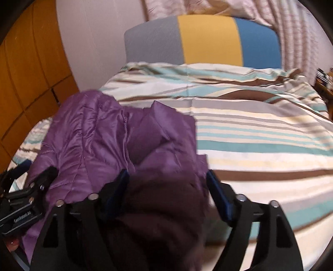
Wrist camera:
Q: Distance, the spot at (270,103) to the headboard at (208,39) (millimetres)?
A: Approximately 619 millimetres.
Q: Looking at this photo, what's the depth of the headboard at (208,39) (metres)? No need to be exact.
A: Approximately 0.57 metres.
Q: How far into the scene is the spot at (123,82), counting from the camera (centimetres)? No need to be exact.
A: Approximately 54 centimetres.
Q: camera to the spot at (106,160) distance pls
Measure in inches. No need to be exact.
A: Approximately 5 inches.
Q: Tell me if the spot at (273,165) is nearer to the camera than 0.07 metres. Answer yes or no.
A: No.
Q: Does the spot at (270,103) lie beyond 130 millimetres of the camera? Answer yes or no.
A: Yes.
